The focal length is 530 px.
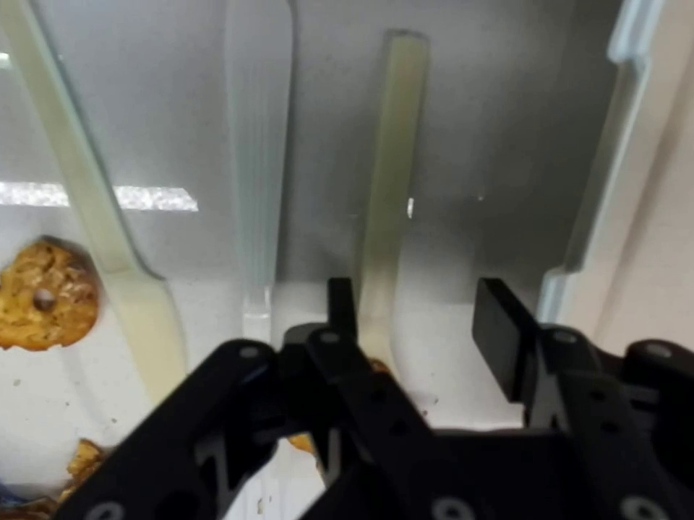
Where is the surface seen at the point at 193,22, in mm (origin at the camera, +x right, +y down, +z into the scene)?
(-39, -60, 132)

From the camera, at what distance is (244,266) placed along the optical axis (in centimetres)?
16.4

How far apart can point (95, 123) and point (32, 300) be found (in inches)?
2.27

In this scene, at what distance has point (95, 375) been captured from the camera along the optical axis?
17.3 centimetres

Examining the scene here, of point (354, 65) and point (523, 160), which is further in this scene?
point (523, 160)

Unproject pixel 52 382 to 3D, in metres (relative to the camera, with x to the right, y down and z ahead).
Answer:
(-0.098, 0.041, 0.172)

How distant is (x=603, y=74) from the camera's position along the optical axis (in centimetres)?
15.6

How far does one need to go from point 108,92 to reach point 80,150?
0.018 metres

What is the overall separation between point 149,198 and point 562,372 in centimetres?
11.5

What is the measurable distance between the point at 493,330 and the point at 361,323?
4.5 centimetres

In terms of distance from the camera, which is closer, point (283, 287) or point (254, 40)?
point (254, 40)

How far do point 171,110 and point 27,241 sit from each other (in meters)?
0.058

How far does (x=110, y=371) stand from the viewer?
0.569 feet

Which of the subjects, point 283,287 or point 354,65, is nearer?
point 354,65

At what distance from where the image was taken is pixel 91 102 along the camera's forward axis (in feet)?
0.448

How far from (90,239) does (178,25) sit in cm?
6.6

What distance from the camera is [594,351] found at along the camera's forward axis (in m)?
0.127

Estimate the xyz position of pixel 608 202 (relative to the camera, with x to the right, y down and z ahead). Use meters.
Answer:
(0.083, -0.018, 0.174)

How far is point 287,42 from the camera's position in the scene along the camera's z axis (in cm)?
13.8

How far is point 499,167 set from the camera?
16.3 cm

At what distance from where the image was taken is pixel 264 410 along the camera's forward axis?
0.373 feet
